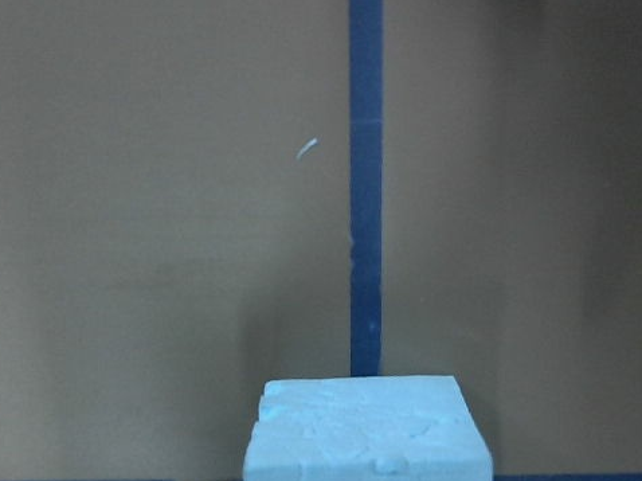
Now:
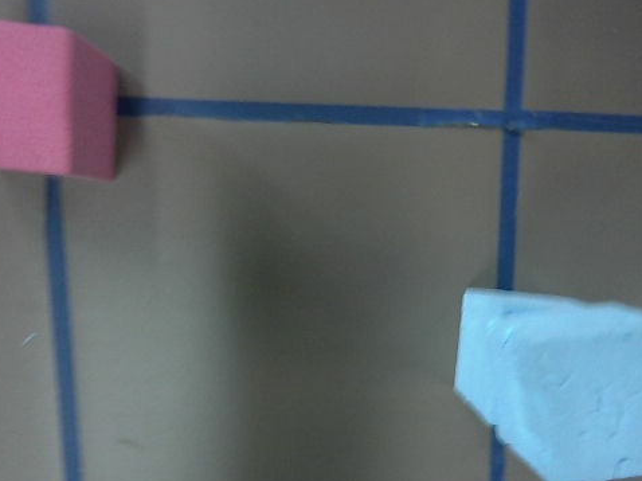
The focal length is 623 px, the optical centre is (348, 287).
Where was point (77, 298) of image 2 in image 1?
[393, 64]
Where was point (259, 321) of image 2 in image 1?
out of view
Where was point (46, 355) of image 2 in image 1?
[335, 172]
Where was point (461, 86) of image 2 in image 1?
out of view
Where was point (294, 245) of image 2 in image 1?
out of view
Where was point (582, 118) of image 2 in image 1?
out of view
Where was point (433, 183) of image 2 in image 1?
out of view
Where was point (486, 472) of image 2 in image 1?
out of view
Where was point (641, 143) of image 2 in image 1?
out of view
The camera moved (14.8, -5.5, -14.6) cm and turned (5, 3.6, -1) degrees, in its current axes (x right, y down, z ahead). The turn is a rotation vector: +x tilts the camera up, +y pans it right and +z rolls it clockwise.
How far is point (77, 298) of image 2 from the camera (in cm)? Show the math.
In image 1: (393, 64)
Lens distortion: small
Corrected for the turn = (393, 64) rotated by (-5, -3.6, 1) degrees = (356, 125)
Shift in x = 356 - 77 = 279 px
Pixels from centre = 356 - 348 = 8 px
Depth = (focal length * move right - pixels from centre * move ahead) / shift = (623 * 14.8 - 8 * (-14.6)) / 279 = (9220.4 - (-116.8)) / 279 = 9337.2 / 279 = 33.5 cm
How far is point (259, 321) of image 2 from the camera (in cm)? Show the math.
In image 1: out of view, so can't triangulate
Depth: about 34.4 cm
